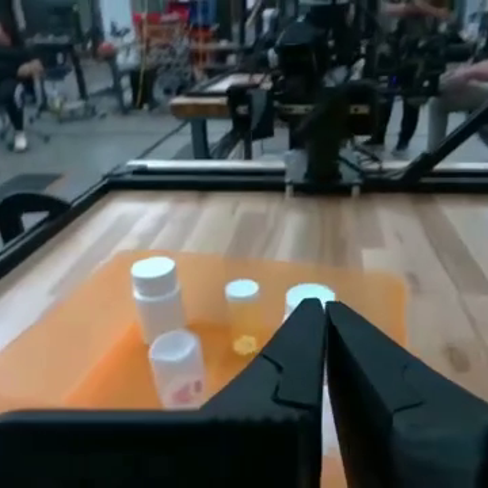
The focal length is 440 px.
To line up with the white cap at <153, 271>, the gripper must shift left.
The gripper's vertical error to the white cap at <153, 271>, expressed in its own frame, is 87 mm down.
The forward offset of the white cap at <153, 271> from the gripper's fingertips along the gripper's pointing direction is 237 mm.
